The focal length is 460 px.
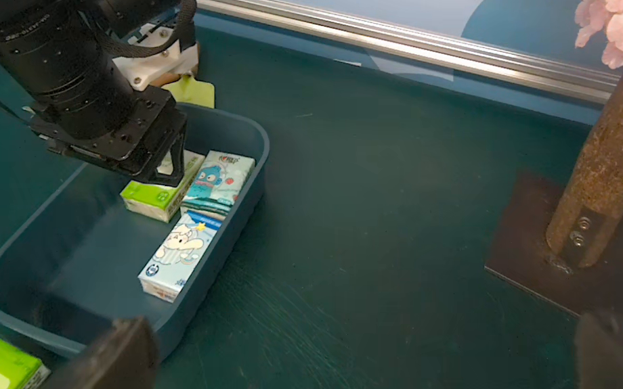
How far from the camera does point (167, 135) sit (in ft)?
1.31

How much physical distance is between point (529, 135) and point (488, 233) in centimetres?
17.7

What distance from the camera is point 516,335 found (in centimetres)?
43.0

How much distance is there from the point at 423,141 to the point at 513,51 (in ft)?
0.59

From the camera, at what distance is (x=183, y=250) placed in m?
0.46

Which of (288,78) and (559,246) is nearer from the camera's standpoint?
(559,246)

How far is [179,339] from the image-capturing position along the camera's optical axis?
0.42 m

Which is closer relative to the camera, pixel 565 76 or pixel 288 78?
pixel 565 76

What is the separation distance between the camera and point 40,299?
1.524 feet

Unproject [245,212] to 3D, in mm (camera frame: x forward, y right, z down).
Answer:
(483, -64, 11)

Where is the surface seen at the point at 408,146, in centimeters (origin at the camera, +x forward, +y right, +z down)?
(58.2, 12.8, -6.1)

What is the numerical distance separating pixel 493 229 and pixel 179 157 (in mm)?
333

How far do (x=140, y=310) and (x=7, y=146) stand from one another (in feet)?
0.99

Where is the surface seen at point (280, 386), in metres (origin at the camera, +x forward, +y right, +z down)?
(0.414, -0.022, 0.139)

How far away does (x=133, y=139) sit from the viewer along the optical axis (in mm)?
369

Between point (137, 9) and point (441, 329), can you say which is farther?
point (441, 329)

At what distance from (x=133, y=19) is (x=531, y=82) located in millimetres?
487

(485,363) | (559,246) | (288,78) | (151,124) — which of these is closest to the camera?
(151,124)

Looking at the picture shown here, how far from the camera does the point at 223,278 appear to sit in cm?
47.5

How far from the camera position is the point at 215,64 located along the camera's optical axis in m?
0.70

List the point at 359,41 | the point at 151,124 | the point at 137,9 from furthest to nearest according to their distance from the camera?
the point at 359,41, the point at 151,124, the point at 137,9

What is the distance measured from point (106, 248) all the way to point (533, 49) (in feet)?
1.85

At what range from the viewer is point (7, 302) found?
1.407ft
